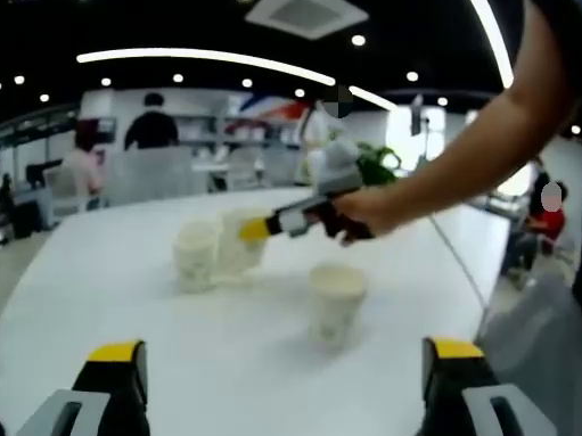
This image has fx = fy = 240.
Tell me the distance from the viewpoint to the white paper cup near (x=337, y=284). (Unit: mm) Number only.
256
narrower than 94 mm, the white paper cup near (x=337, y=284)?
Yes.
